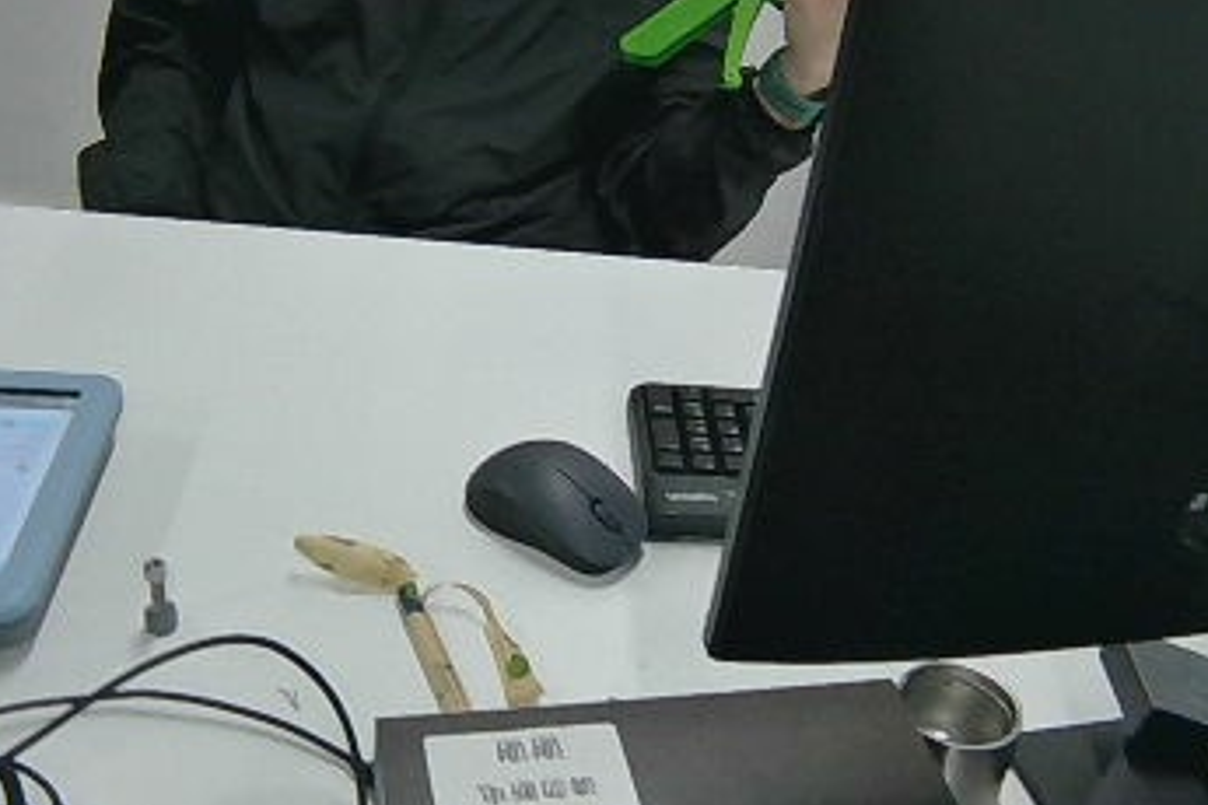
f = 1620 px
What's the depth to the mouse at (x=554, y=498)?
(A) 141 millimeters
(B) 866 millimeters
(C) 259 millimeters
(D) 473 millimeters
B
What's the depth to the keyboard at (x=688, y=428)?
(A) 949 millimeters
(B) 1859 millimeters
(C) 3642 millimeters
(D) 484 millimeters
A
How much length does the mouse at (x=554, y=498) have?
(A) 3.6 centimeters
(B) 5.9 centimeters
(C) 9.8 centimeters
C
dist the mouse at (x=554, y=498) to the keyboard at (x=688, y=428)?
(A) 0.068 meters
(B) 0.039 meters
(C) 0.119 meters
C
